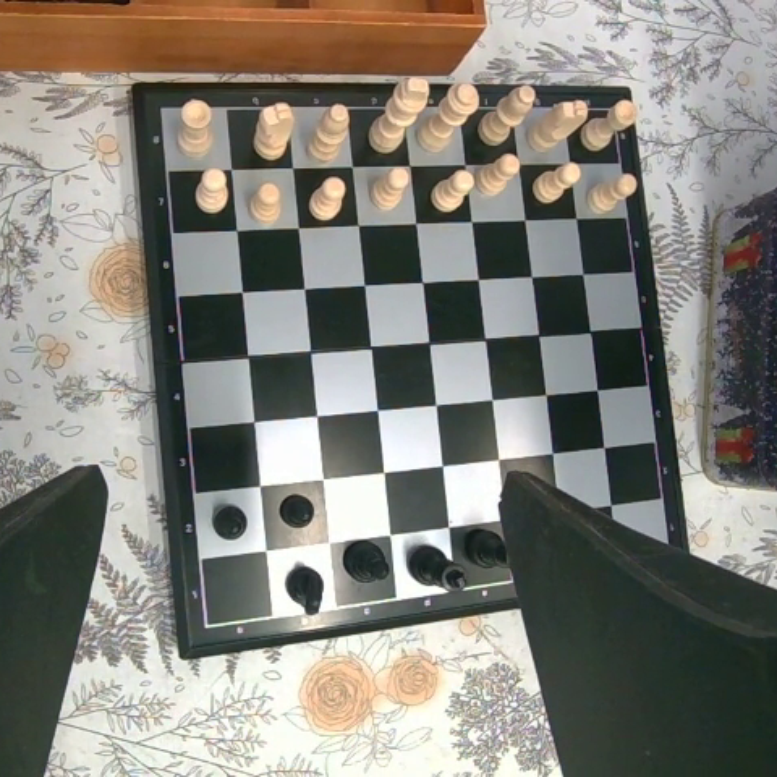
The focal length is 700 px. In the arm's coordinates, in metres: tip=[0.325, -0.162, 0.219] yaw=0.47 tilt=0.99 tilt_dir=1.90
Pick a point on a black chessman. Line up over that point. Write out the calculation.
Black chessman: at (434, 570)
Spot straight below the gripper: (229, 474)
Gap right in the image ~ 0.101 m
Gap up in the image ~ -0.048 m
Image right, in the arm's axes = (cos(yaw), sin(yaw)) = (cos(0.47), sin(0.47)) = (0.892, 0.453)
Image up, in the arm's axes = (-sin(yaw), cos(yaw)) = (-0.453, 0.892)
Move = gap right * image right + gap up * image up = 0.101 * (0.892, 0.453) + (-0.048) * (-0.453, 0.892) = (0.112, 0.003) m
Target = tip + move = (0.325, -0.162) + (0.112, 0.003) = (0.437, -0.159) m
Distance to move = sqrt(0.112**2 + 0.003**2) = 0.112 m
Lined up to begin with (within 0.02 m)? 0.112 >= 0.02, so no
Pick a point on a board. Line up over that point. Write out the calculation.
Board: at (410, 348)
Spot straight below the gripper: (229, 474)
Gap right in the image ~ 0.092 m
Gap up in the image ~ 0.064 m
Image right, in the arm's axes = (cos(yaw), sin(yaw)) = (cos(0.47), sin(0.47)) = (0.892, 0.453)
Image up, in the arm's axes = (-sin(yaw), cos(yaw)) = (-0.453, 0.892)
Move = gap right * image right + gap up * image up = 0.092 * (0.892, 0.453) + 0.064 * (-0.453, 0.892) = (0.053, 0.099) m
Target = tip + move = (0.325, -0.162) + (0.053, 0.099) = (0.378, -0.063) m
Distance to move = sqrt(0.053**2 + 0.099**2) = 0.112 m
Lined up to begin with (within 0.02 m)? 0.112 >= 0.02, so no
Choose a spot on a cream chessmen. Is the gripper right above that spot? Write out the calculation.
Cream chessmen: at (596, 136)
Spot straight below the gripper: (229, 474)
Gap right in the image ~ 0.199 m
Gap up in the image ~ 0.186 m
Image right, in the arm's axes = (cos(yaw), sin(yaw)) = (cos(0.47), sin(0.47)) = (0.892, 0.453)
Image up, in the arm's axes = (-sin(yaw), cos(yaw)) = (-0.453, 0.892)
Move = gap right * image right + gap up * image up = 0.199 * (0.892, 0.453) + 0.186 * (-0.453, 0.892) = (0.093, 0.256) m
Target = tip + move = (0.325, -0.162) + (0.093, 0.256) = (0.418, 0.094) m
Distance to move = sqrt(0.093**2 + 0.256**2) = 0.272 m
Lined up (within 0.02 m)? 0.272 >= 0.02, so no
